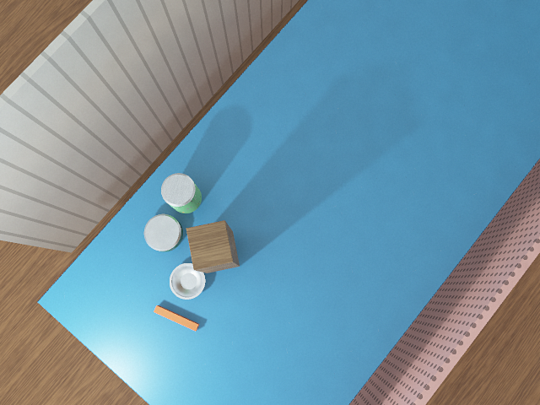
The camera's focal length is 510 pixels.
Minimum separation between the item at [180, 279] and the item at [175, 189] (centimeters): 11.7
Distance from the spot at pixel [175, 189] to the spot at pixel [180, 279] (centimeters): 21.8
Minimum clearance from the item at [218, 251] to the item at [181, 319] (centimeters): 11.0
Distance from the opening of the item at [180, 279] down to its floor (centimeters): 2.0
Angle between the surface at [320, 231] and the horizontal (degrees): 0
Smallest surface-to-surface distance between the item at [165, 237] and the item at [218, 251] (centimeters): 4.1
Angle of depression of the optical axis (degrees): 80
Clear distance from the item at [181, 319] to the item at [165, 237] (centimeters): 12.1
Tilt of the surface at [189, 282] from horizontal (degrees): 0
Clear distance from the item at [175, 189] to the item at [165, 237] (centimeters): 1.7
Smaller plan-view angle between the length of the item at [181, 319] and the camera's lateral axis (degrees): 24
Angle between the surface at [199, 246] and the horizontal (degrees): 0
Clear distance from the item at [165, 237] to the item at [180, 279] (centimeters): 4.1
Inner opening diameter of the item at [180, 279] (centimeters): 7.2
